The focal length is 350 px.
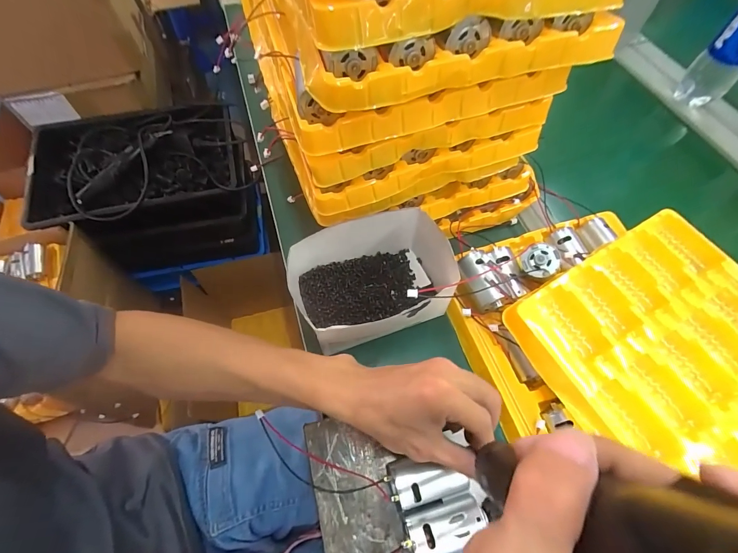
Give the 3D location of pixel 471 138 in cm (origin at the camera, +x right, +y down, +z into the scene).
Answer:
(9.4, -12.8, 32.2)

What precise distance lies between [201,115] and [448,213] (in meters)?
0.69

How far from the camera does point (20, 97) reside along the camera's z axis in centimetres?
69.8

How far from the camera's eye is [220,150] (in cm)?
77.5

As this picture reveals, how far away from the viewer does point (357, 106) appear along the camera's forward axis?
245 mm

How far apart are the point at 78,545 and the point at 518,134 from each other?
21.19 inches

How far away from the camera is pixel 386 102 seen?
249 mm

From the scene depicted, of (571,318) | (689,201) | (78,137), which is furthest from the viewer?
(78,137)

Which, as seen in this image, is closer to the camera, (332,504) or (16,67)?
(332,504)

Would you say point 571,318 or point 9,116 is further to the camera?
point 9,116

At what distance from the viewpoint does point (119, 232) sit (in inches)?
29.07

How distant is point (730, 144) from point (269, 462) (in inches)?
30.60

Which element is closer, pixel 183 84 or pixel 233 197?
pixel 233 197

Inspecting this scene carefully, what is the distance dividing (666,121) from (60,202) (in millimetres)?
1154

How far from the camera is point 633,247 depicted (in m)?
0.37

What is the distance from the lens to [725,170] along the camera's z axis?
1.924 feet

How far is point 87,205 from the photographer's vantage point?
2.352 feet

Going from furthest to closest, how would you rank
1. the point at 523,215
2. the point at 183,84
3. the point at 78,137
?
1. the point at 183,84
2. the point at 78,137
3. the point at 523,215

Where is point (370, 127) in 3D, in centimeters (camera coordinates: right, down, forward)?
(0.1, -11.6, 27.1)

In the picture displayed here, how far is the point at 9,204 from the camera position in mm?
1068

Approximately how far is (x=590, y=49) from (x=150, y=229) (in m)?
0.81

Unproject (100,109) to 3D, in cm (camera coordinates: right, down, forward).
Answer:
(-60.3, -37.3, 78.1)

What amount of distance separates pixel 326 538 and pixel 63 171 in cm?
90.3
